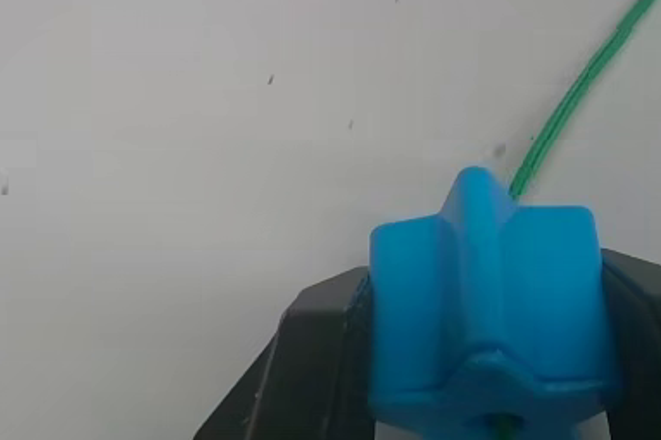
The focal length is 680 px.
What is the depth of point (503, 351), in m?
0.075
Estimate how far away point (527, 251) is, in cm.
8.6
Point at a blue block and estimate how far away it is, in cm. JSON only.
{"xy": [489, 309], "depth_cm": 7.8}
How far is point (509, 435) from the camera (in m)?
0.093
